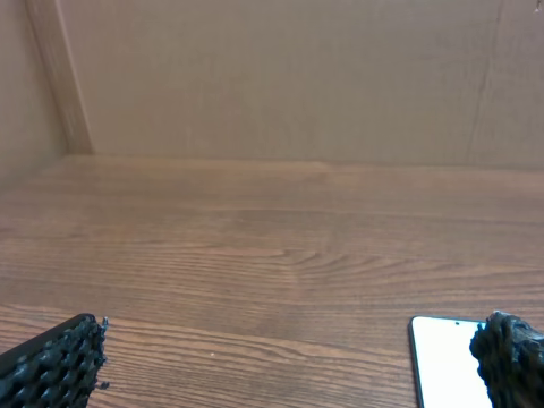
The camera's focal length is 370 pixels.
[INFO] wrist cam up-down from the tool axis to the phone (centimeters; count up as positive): -15.7
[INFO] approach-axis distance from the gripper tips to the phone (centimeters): 10.5
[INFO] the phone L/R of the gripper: right
